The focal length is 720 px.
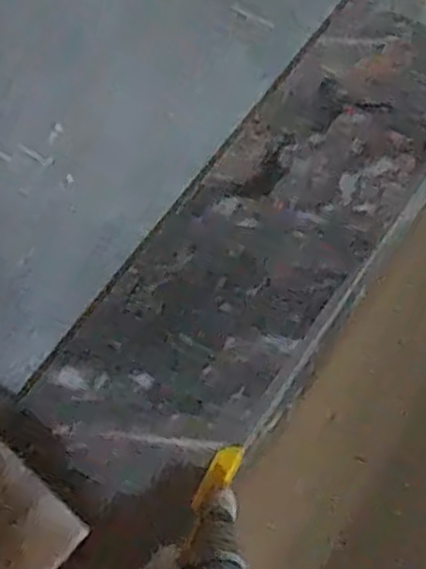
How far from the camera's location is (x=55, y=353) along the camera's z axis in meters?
0.481

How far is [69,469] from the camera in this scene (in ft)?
1.458

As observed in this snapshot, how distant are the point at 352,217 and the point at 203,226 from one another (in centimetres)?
10.5

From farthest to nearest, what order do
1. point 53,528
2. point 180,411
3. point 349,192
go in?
point 349,192
point 180,411
point 53,528

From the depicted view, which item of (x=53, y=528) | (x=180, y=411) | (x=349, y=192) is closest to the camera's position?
(x=53, y=528)

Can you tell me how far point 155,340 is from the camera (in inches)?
18.69

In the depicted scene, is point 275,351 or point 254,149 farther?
point 254,149

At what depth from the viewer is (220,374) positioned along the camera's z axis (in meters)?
0.464

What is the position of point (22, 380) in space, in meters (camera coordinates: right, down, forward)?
(-0.124, 0.063, 0.473)

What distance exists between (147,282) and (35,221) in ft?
0.345

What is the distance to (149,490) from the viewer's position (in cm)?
43.8

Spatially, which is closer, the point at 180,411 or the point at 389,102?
the point at 180,411

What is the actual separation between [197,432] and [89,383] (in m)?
0.077

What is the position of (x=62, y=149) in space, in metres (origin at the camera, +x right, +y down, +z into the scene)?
(-0.115, -0.103, 0.559)

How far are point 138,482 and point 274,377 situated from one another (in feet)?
0.352

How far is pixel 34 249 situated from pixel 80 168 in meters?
0.075

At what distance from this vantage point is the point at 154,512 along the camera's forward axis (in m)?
0.433

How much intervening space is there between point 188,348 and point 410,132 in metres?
0.230

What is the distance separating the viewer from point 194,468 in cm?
43.9

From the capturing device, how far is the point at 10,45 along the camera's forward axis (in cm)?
60.3

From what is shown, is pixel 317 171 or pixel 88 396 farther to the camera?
pixel 317 171

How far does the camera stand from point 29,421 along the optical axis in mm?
457

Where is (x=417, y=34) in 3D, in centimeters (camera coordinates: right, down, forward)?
(16.2, -19.8, 57.2)
